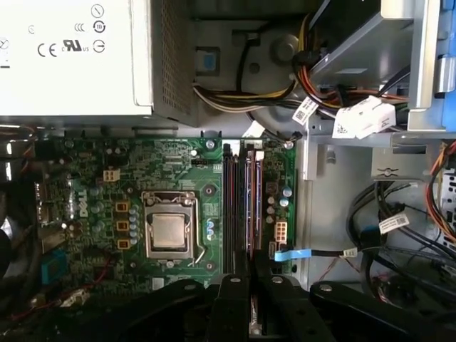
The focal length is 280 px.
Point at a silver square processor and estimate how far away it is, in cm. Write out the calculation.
Pixel: (168, 226)
Endpoints: (168, 214), (168, 248)
Apparent span = 248 − 214 = 34 px
Actual span ≈ 3.4 cm
Depth = focal length × actual span ÷ apparent span = 280 × 3.4 ÷ 34 = 28.0 cm
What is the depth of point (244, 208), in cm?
26.4
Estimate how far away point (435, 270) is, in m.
0.283
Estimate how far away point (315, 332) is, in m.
0.078
